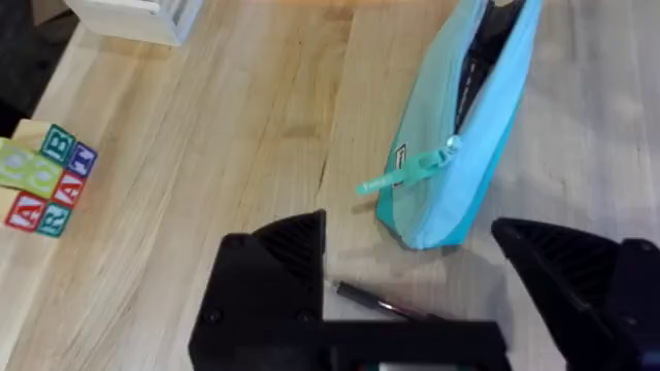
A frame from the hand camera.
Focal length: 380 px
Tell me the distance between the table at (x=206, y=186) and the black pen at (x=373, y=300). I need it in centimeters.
About 18.3 cm.
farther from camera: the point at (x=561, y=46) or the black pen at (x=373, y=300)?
The point at (x=561, y=46), I'd say.
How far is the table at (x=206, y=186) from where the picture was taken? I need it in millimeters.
Roughly 350 mm.
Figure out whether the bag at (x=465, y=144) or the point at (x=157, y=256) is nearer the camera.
The bag at (x=465, y=144) sits closer.
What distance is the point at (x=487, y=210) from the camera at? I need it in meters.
It's roughly 0.321 m from the lens.
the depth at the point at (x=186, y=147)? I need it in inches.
Roughly 14.4 in from the viewpoint.
